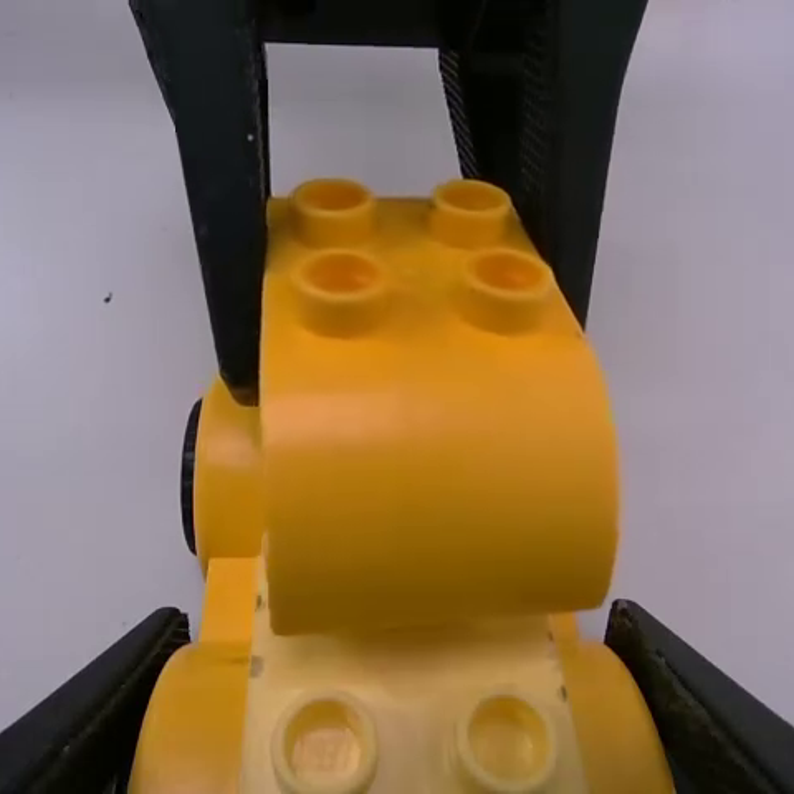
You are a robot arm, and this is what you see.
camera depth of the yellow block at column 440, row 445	2.3 in.
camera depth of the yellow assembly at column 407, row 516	2.3 in.
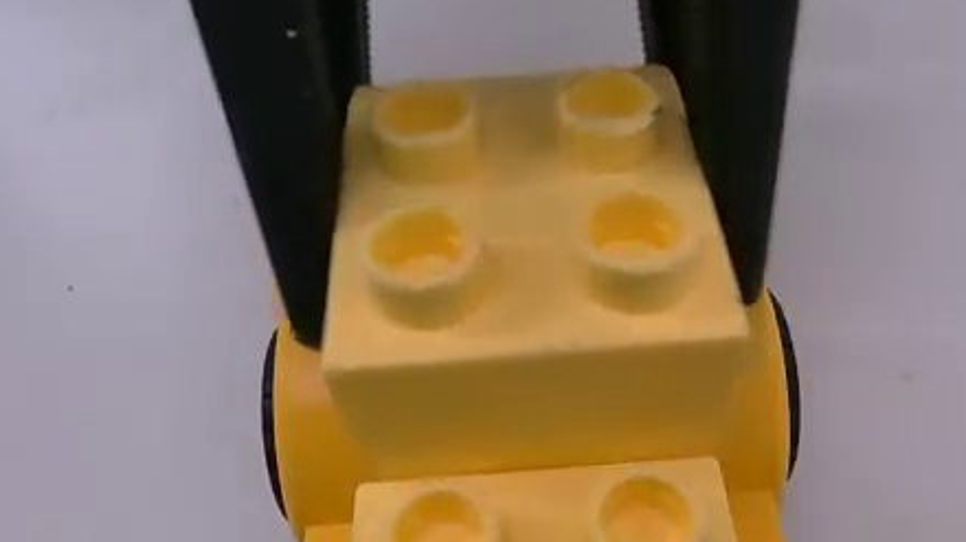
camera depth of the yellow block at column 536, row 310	2.7 in.
